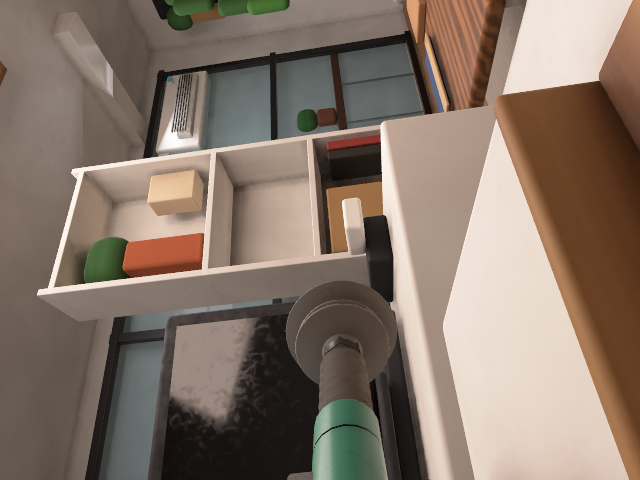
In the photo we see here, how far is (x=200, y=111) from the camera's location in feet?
14.711

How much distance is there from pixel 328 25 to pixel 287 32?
468mm

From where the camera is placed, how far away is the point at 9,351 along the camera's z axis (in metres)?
2.713

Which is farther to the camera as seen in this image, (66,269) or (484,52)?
(66,269)

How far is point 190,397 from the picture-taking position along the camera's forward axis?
1246 millimetres

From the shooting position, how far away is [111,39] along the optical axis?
14.569 ft

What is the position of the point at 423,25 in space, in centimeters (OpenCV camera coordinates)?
(42.0, -87.0, 187.0)

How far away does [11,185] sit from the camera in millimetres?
2895

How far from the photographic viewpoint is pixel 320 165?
7.565ft

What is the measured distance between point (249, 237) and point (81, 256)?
77.1 cm

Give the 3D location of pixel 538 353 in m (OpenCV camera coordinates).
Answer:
(0.119, 0.062, 0.251)

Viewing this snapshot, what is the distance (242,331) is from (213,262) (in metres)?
0.667

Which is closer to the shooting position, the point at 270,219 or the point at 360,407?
the point at 360,407

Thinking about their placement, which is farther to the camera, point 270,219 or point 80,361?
point 80,361

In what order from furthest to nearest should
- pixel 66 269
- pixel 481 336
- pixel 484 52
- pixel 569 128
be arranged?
pixel 66 269
pixel 484 52
pixel 481 336
pixel 569 128

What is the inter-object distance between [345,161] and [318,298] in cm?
198.7

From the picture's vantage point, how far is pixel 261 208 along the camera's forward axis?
231.3cm

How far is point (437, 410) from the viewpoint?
78.0cm

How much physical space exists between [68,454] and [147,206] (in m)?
1.931

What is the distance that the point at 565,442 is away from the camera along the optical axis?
9.01 inches

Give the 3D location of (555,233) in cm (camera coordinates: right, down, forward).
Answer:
(6.4, -0.2, 12.6)

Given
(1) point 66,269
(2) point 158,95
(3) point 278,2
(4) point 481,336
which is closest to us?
(4) point 481,336

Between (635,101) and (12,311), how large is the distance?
331.2 cm
